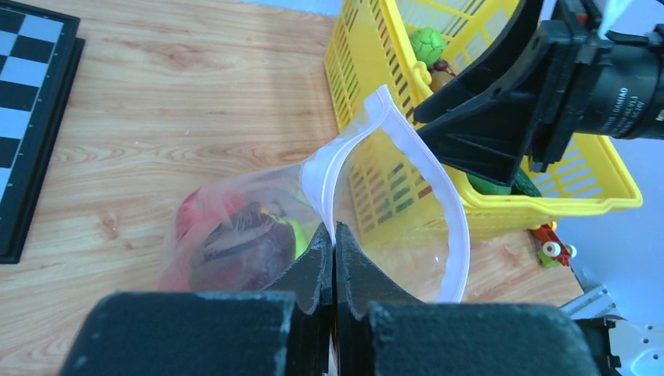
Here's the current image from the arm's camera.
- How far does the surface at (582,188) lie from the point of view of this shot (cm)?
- The surface at (582,188) sits about 48.2 centimeters away.
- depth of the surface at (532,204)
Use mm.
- The depth is 323 millimeters.
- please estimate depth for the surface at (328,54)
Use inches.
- That's 24.6 inches.
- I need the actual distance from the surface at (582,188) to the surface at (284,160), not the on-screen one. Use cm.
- approx 43.7 centimeters
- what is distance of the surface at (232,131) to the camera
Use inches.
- Around 19.8 inches.
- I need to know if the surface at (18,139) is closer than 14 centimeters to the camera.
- no
